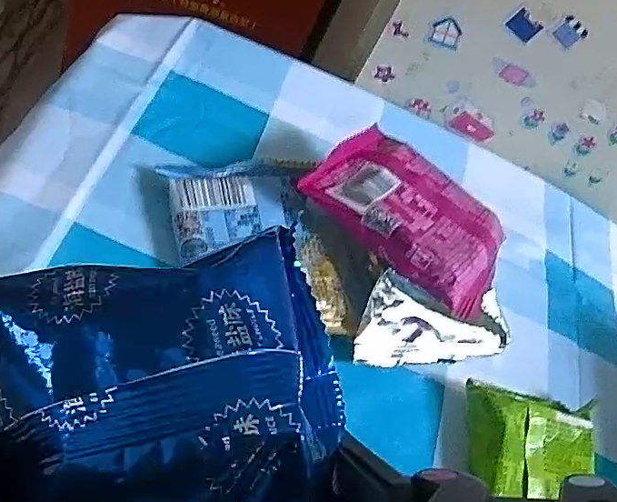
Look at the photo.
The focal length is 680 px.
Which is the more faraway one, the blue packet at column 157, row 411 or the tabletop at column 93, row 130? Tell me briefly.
That would be the tabletop.
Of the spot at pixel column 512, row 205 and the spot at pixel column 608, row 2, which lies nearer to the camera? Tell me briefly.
That's the spot at pixel column 608, row 2.
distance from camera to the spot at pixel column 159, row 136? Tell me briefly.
I'd estimate 29.1 centimeters.
